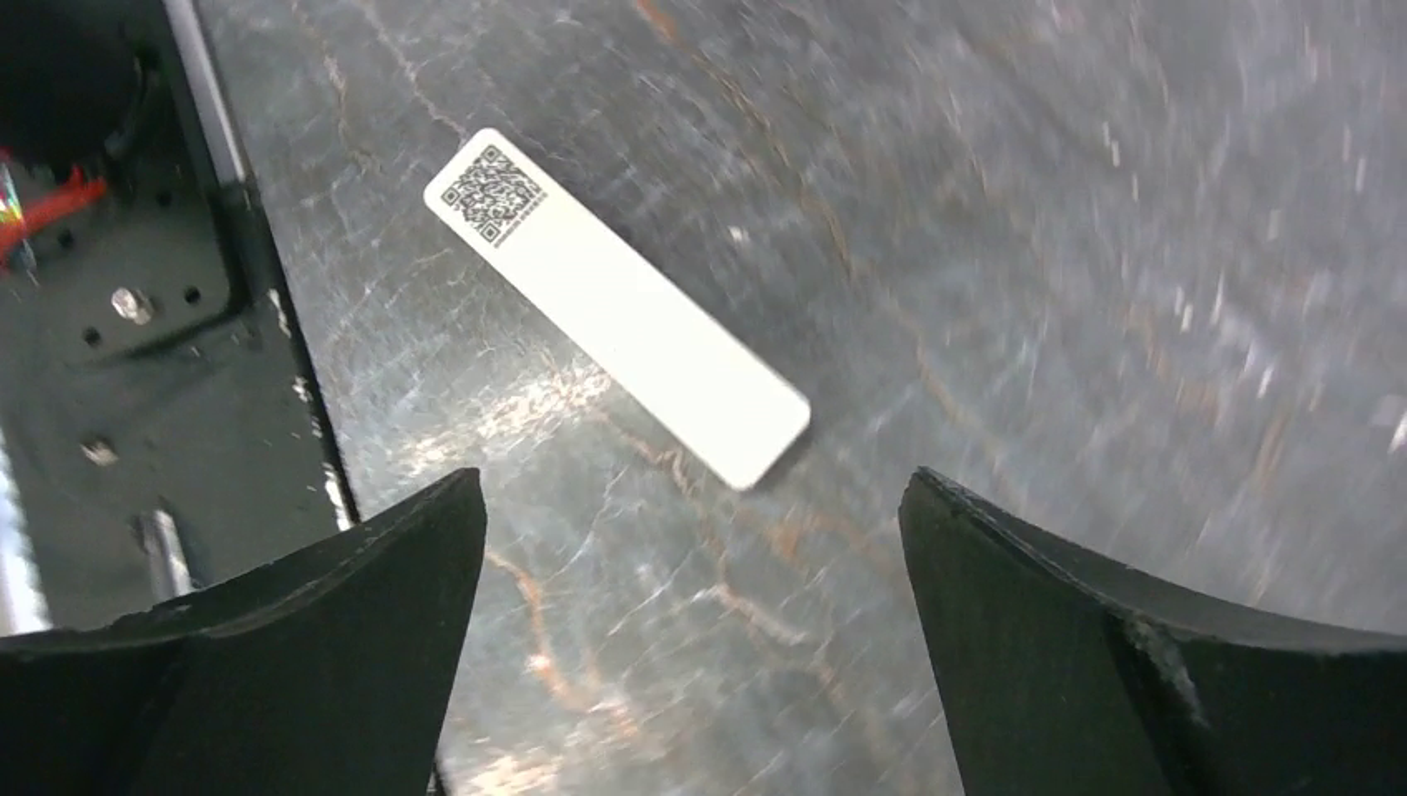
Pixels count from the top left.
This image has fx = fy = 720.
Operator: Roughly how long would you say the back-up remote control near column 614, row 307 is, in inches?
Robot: 5.8in
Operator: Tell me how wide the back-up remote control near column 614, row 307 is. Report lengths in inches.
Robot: 1.4in
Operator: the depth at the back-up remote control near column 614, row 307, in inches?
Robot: 9.0in
